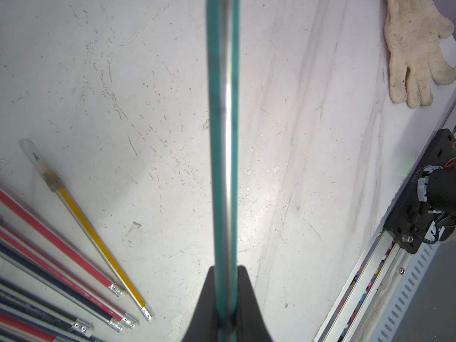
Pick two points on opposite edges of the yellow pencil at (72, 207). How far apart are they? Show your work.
Actual size ≈ 20.2 cm
Edges: (22, 139), (152, 316)
Size in the image = √((152 - 22)² + (316 - 139)²) = 220 px
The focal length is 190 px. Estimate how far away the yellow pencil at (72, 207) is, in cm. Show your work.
Depth = focal length · actual size / size in the image = 190 · 20.2 / 220 = 17.4 cm
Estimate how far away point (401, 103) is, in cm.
29.9
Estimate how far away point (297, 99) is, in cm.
25.2
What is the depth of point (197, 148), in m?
0.215
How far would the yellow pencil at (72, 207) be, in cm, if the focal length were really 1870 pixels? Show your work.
Depth = focal length · actual size / size in the image = 1870 · 20.2 / 220 = 171.7 cm
